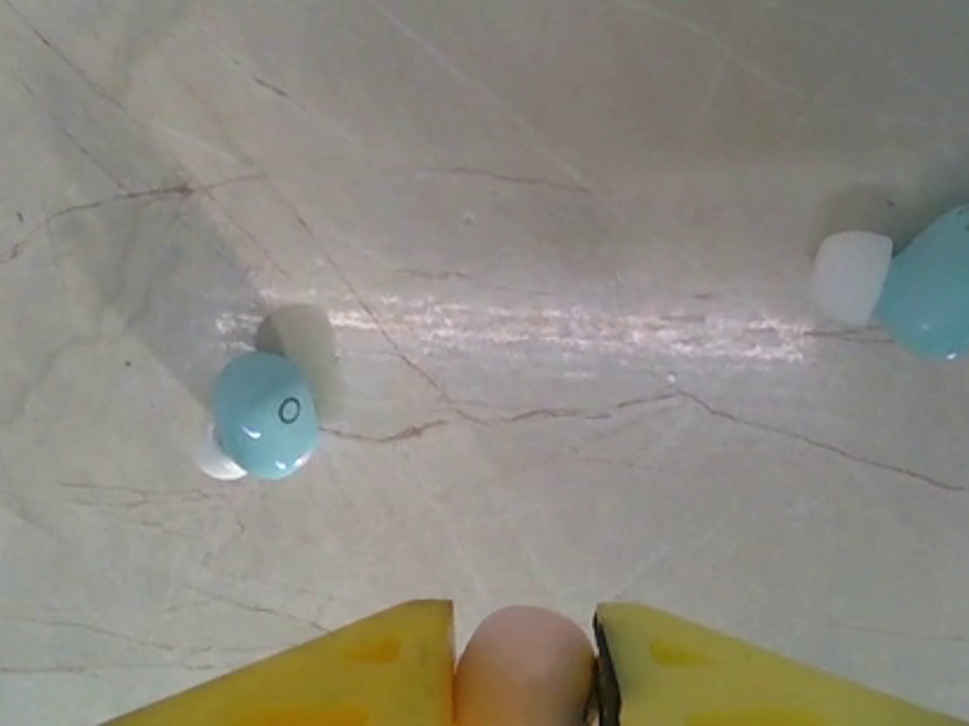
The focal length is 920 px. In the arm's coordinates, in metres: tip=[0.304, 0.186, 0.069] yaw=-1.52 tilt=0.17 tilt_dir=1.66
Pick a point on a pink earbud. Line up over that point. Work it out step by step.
Pink earbud: pixel (523, 706)
Spot straight below the gripper: (525, 650)
Offset right in the image ≈ 0.001 m
Offset up in the image ≈ 0.001 m
Image right, in the arm's axes = (cos(yaw), sin(yaw)) = (cos(-1.52), sin(-1.52)) = (0.051, -0.999)
Image up, in the arm's axes = (-sin(yaw), cos(yaw)) = (0.999, 0.051)
Move = offset right × image right + offset up × image up = 0.001 × (0.051, -0.999) + 0.001 × (0.999, 0.051) = (0.001, -0.001) m
Target = tip + move = (0.304, 0.186) + (0.001, -0.001) = (0.305, 0.185) m
Distance to move = √(0.001² + (-0.001)²) = 0.001 m
Lined up to begin with (within 0.02 m)? 0.001 < 0.02, so yes
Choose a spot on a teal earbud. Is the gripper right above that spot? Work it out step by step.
Teal earbud: pixel (265, 418)
Spot straight below the gripper: (525, 650)
Offset right in the image ≈ -0.049 m
Offset up in the image ≈ -0.007 m, ignoring height (the point only appears above the landing spot because of the viewpoint)
Image right, in the arm's axes = (cos(yaw), sin(yaw)) = (cos(-1.52), sin(-1.52)) = (0.051, -0.999)
Image up, in the arm's axes = (-sin(yaw), cos(yaw)) = (0.999, 0.051)
Move = offset right × image right + offset up × image up = -0.049 × (0.051, -0.999) + (-0.007) × (0.999, 0.051) = (-0.009, 0.049) m
Target = tip + move = (0.304, 0.186) + (-0.009, 0.049) = (0.295, 0.235) m
Distance to move = √((-0.009)² + 0.049²) = 0.050 m
Lined up (within 0.02 m)? 0.050 ≥ 0.02, so no
